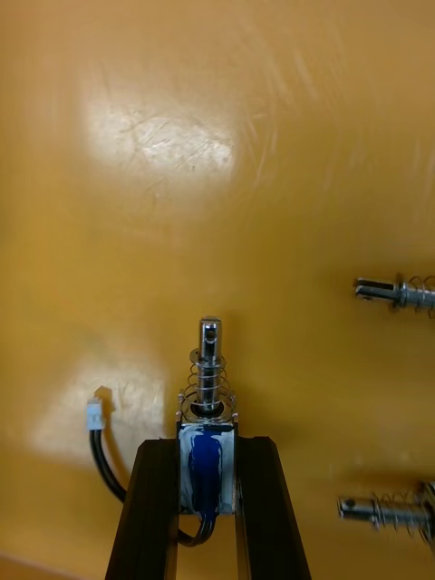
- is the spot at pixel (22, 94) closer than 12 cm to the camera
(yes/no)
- Yes.
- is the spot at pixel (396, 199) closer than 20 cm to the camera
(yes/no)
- Yes.
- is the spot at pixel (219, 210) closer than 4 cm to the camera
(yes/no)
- No.
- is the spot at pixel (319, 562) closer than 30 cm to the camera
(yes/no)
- Yes.
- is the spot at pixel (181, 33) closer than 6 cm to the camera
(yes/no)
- No.
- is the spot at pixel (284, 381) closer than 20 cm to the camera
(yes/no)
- Yes.
